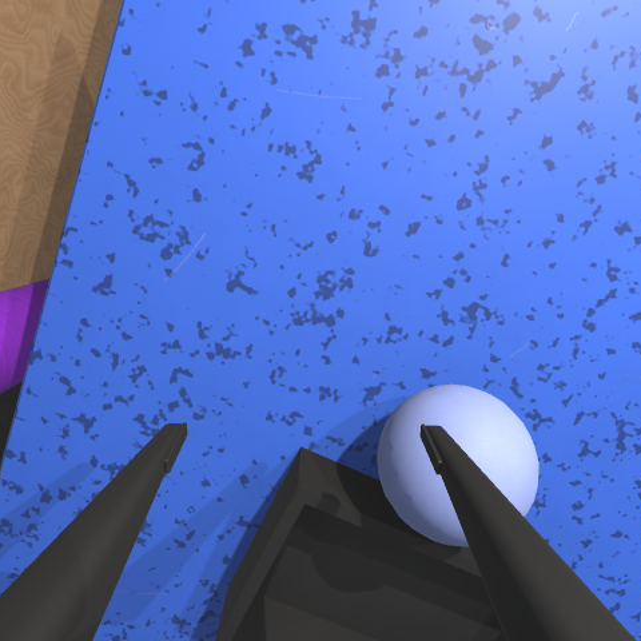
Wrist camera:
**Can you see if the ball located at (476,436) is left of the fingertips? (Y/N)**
N

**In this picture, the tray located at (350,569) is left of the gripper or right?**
right

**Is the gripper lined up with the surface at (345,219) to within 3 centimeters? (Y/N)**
N

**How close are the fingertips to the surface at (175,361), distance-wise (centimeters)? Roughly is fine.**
about 10 centimeters

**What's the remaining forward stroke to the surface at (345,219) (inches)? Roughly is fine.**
about 3 inches

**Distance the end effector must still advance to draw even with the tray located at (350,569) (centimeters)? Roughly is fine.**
about 6 centimeters

